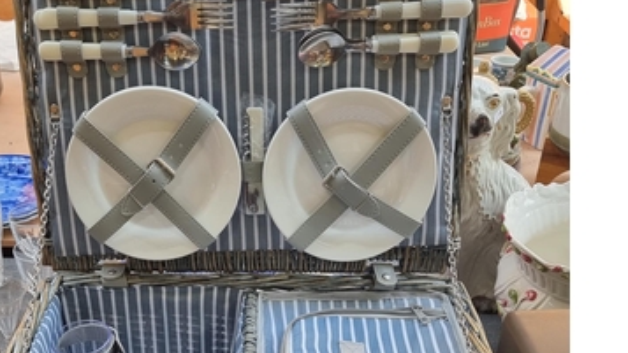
Measured end to end, the silver fork near (131, 16) is approximately 18.3 centimetres.
As for the white ceramic dog figurine near (484, 195) and the silver fork near (131, 16), the farther away is the white ceramic dog figurine.
